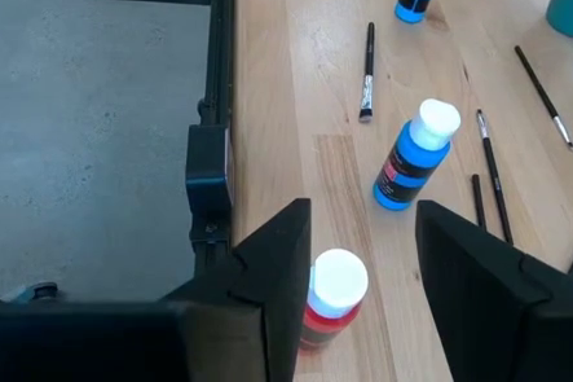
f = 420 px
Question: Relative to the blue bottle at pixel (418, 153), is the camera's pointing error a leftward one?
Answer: Yes

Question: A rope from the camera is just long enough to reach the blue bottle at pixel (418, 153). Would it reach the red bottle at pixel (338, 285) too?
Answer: Yes

